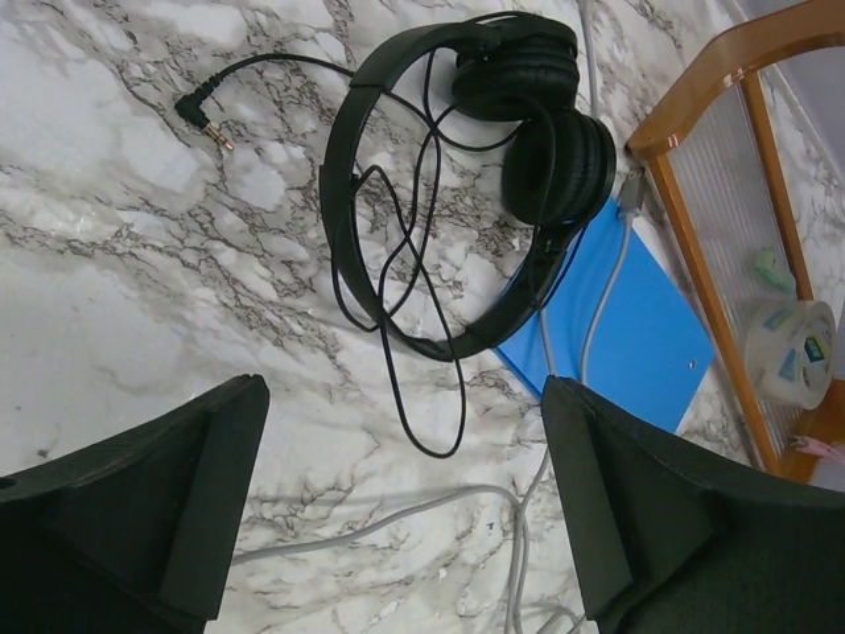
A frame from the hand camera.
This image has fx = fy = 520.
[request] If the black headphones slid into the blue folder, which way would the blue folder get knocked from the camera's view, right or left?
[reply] right
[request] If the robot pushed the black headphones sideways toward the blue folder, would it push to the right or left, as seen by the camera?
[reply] right
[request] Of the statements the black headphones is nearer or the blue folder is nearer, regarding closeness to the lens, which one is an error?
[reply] the blue folder is nearer
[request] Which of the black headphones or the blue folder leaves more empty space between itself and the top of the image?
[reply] the blue folder
